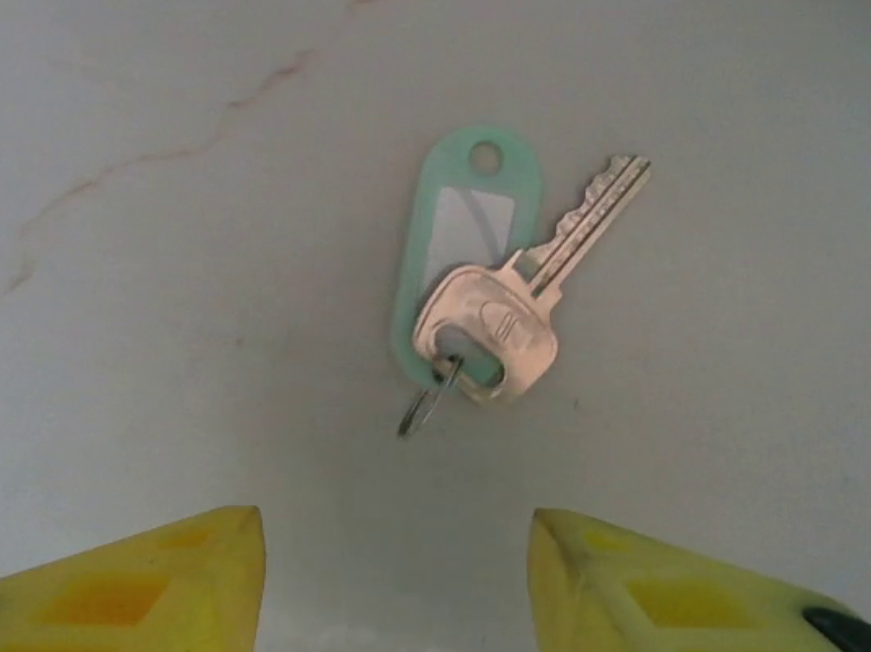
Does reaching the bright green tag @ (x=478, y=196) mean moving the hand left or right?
right
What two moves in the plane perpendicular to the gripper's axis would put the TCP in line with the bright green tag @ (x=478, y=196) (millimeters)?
right by 14 / up by 38
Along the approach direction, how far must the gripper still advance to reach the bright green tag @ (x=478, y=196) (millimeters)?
45
